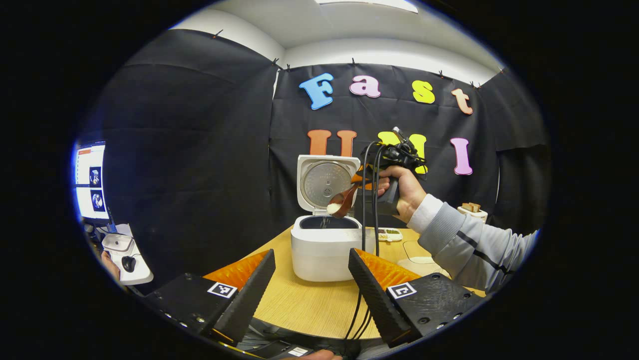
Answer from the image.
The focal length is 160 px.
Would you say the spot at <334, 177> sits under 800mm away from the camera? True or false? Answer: true
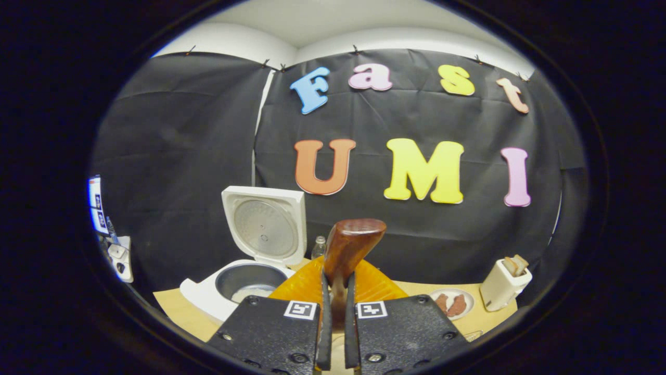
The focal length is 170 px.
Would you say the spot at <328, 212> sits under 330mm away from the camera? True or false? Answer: false
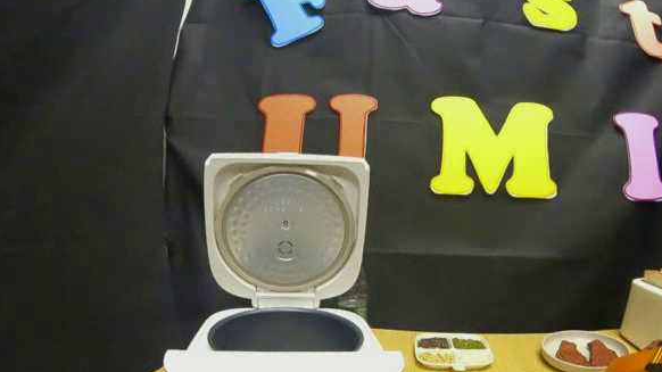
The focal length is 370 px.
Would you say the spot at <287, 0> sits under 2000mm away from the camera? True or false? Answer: true
